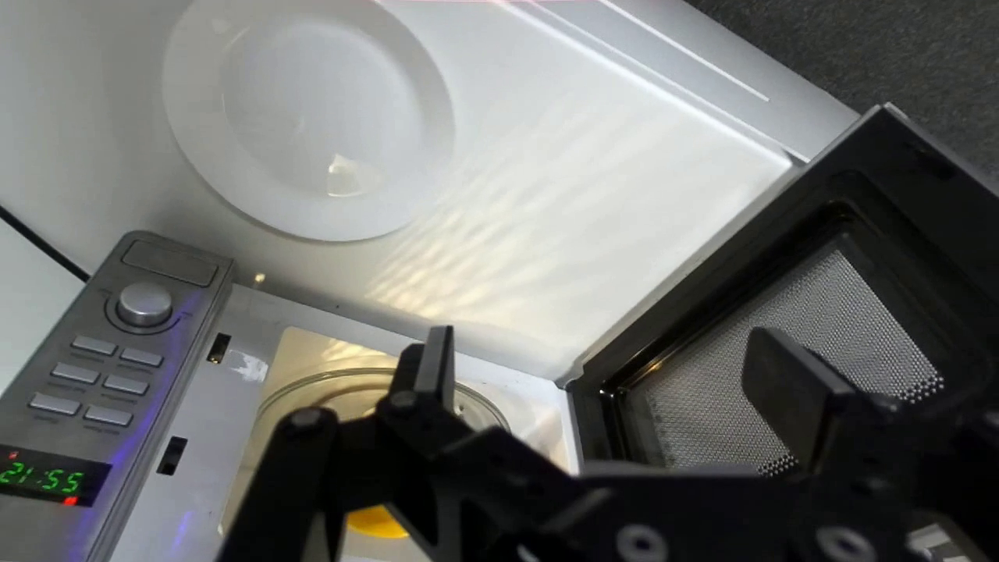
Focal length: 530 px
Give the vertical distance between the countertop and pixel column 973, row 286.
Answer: Approximately 154 millimetres
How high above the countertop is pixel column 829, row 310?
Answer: Approximately 109 millimetres
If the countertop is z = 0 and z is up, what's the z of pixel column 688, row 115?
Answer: Approximately 0 millimetres
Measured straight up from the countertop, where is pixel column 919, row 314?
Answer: Approximately 147 millimetres
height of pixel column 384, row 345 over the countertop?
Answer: Approximately 34 millimetres
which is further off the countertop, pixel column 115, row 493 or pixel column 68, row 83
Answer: Pixel column 115, row 493
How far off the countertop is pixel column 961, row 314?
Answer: Approximately 162 millimetres
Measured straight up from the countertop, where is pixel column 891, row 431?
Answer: Approximately 303 millimetres
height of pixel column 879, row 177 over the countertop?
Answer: Approximately 67 millimetres
